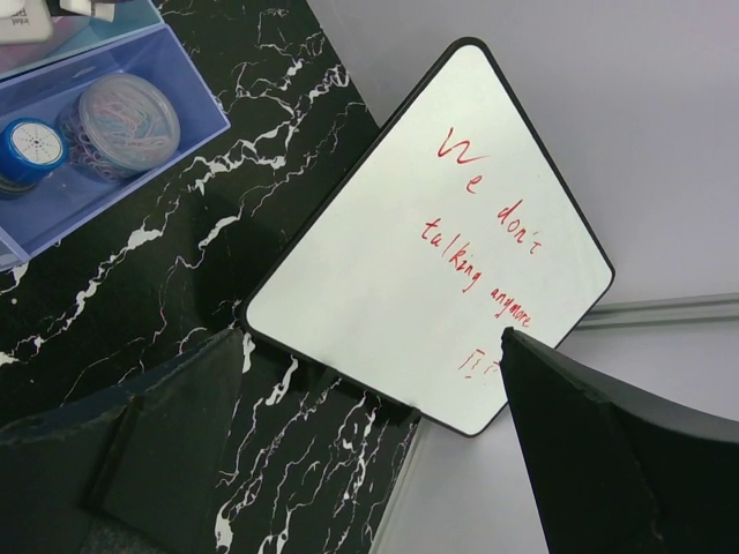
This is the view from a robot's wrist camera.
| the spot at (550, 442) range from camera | 10.7cm |
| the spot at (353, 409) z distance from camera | 49.0cm |
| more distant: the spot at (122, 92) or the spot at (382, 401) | the spot at (382, 401) |
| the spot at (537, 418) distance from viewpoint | 11.5cm |
